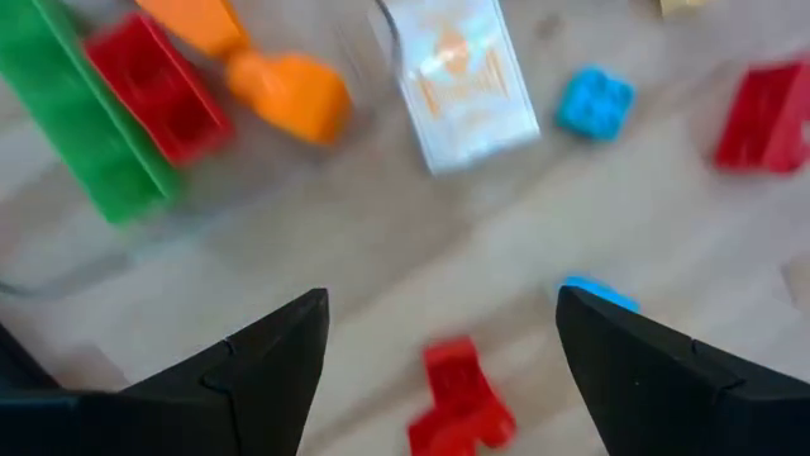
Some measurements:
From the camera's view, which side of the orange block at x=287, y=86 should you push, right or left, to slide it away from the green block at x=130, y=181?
left
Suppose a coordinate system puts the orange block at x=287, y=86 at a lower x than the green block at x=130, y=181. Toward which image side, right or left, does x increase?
left
